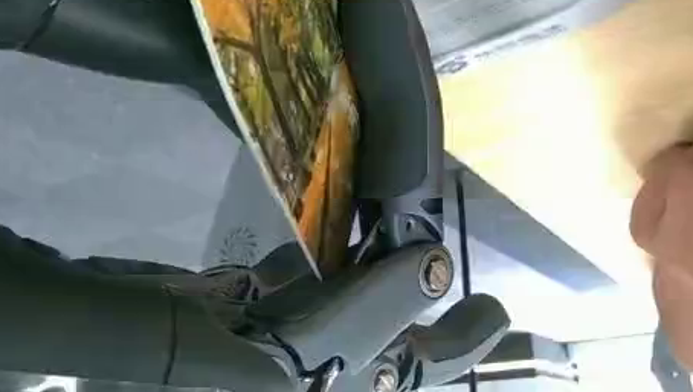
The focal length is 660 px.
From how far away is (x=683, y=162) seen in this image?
29.4 cm

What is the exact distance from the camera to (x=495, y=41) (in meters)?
0.161

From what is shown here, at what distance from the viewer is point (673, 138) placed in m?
0.287

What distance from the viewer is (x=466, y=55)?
169 mm
